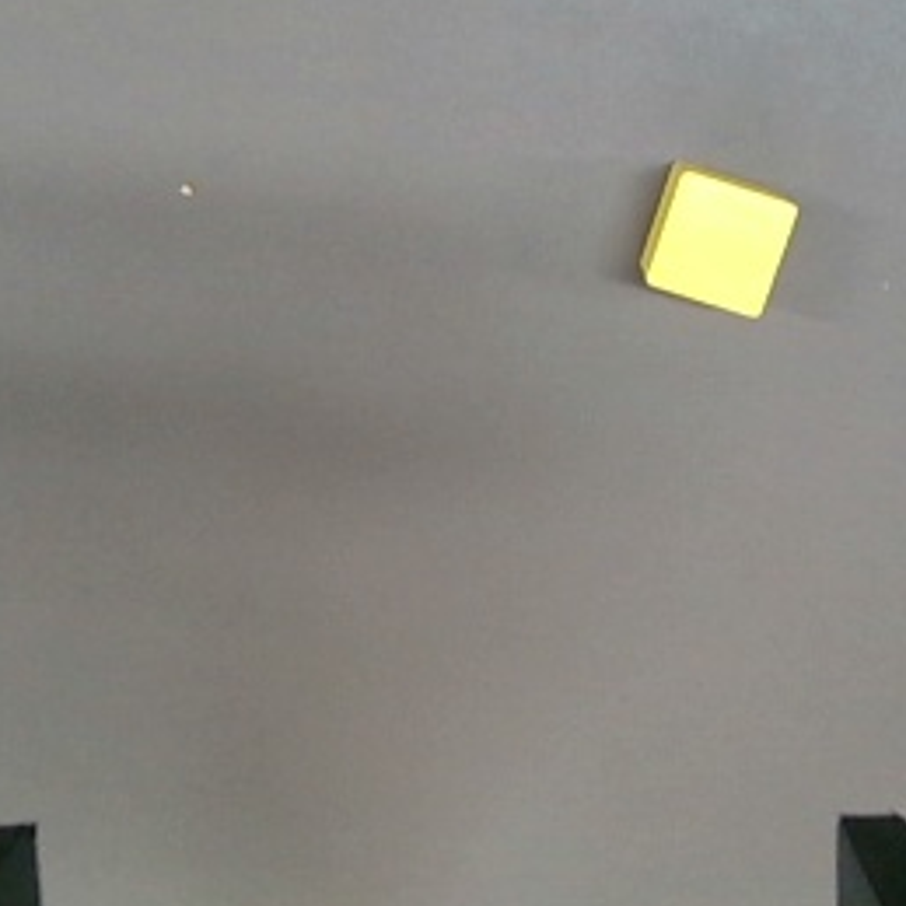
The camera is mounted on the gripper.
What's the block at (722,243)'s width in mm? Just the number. 55
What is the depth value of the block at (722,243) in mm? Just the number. 548
